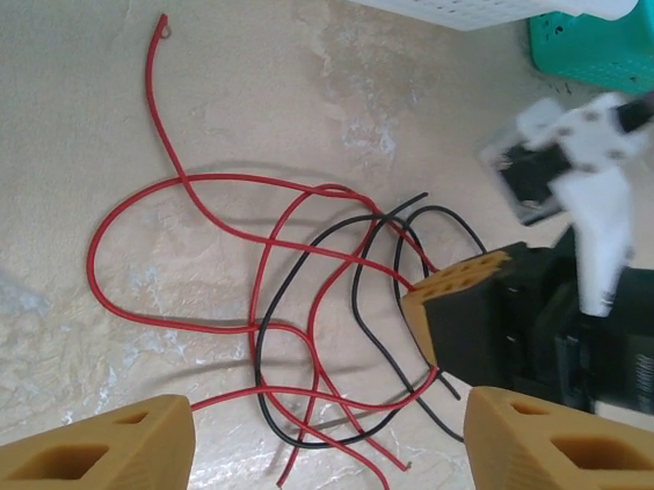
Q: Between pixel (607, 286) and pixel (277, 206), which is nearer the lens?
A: That's pixel (607, 286).
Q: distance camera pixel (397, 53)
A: Depth: 31.0 centimeters.
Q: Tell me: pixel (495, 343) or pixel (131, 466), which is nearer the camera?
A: Going with pixel (131, 466).
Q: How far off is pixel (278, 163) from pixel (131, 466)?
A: roughly 21.0 centimeters
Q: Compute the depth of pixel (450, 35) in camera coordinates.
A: The camera is 33.6 centimeters from pixel (450, 35).
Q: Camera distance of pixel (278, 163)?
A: Close to 26.1 centimeters.
